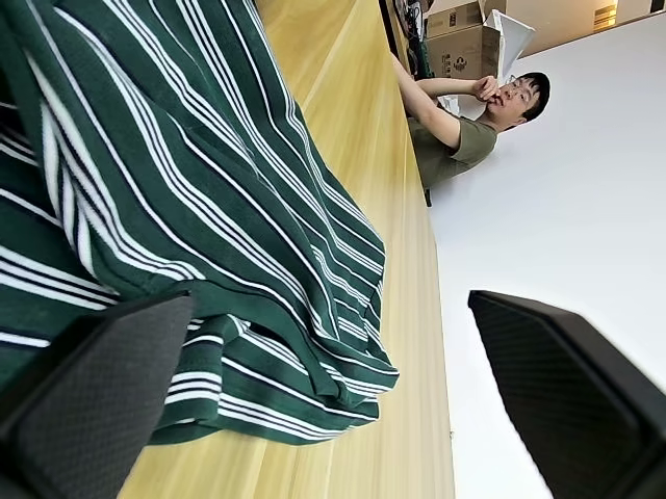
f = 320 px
the surface at (x=527, y=392) depth from viewpoint: 7.2 centimetres.
front-most of the surface at (x=445, y=153), the surface at (x=377, y=95): The surface at (x=377, y=95).
the surface at (x=474, y=33) distance from lens: 124.9 centimetres.
Euclidean distance the surface at (x=97, y=115) to the surface at (x=377, y=95): 57.4 centimetres.
viewer distance to the surface at (x=410, y=61): 121.6 centimetres.
